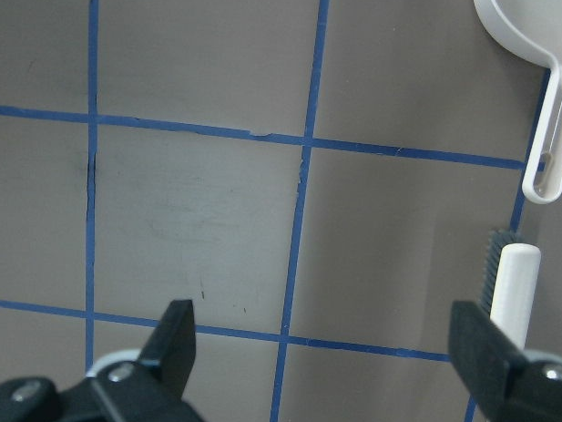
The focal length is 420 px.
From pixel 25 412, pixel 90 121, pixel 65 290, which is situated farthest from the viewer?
pixel 65 290

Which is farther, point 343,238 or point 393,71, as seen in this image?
point 343,238

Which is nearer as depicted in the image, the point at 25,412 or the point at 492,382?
the point at 25,412

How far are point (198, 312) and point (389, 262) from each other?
0.747 ft

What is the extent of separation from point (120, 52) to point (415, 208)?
357 mm

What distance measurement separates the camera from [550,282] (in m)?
0.465

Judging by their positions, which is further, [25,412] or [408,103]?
[408,103]

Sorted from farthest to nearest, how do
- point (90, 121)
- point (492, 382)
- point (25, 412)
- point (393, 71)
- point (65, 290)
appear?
point (65, 290) > point (90, 121) > point (393, 71) > point (492, 382) > point (25, 412)

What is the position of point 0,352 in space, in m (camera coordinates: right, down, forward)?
(-0.340, 0.171, 0.513)

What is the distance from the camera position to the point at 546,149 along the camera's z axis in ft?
1.369

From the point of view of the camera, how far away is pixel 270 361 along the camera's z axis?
49.4 centimetres

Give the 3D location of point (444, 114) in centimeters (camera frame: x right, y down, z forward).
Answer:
(17.5, -10.3, 44.9)

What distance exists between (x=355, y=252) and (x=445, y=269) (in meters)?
0.103

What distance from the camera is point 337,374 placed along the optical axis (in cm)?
49.1

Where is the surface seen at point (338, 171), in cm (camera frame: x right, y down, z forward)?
(6.3, -4.3, 46.2)

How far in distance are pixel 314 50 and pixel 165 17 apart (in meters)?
0.157

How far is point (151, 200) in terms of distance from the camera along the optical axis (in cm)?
48.0

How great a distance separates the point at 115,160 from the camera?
1.556ft

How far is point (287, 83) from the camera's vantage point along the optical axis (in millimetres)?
442

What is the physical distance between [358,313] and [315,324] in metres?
0.051

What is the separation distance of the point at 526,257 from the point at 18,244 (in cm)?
55.4

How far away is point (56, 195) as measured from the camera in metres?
0.485

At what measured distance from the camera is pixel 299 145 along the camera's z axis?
456 millimetres
